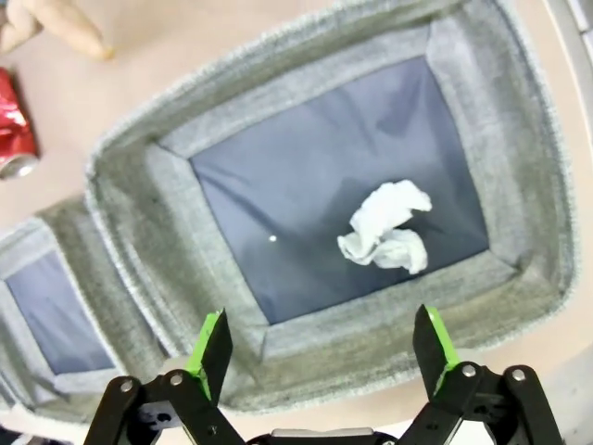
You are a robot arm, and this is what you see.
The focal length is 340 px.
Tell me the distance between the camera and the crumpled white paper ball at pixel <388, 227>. Estimated at 22.7 cm.
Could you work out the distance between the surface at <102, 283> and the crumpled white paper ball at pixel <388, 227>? approx 23.0 cm
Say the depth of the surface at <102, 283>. Its depth is about 25.0 cm.
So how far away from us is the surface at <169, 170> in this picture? Approximately 26.0 cm.
